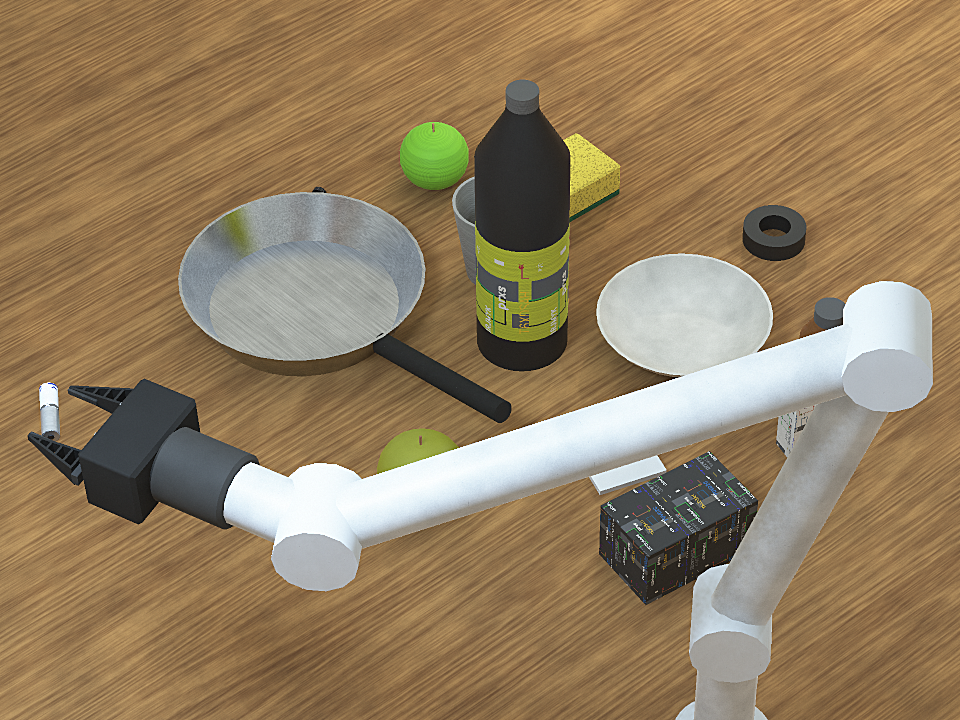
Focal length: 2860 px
Prompt: depth from camera for the bottle at [522, 236]
Answer in a sentence.
Response: Measured from the camera, the bottle at [522, 236] is 2.62 m away.

Prompt: Tell me how far into the scene the box at [675, 527] sits, measured from the camera. Answer in a sentence.
Response: From where the picture was taken, the box at [675, 527] is about 2.51 m away.

Prompt: Is the surface at [710, 264] more than 1 m from where the picture was taken? Return a boolean.
Response: true

Prompt: Say whether the surface at [116, 618] sits closer to the lens than the battery at [49, 411] does. Return a boolean.
Response: false

